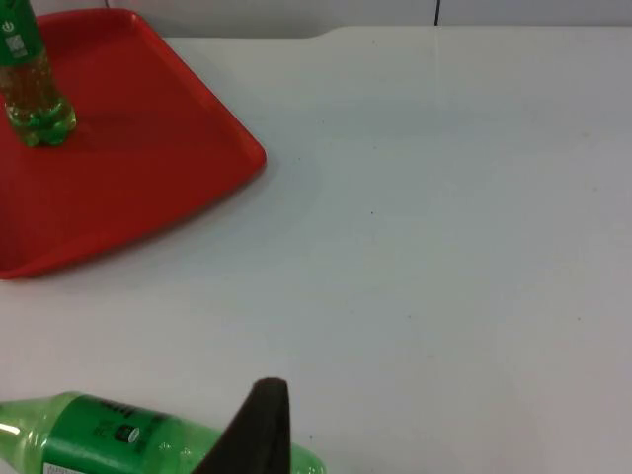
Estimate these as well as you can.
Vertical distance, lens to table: 38.3 cm
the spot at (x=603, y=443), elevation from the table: 0.0 cm
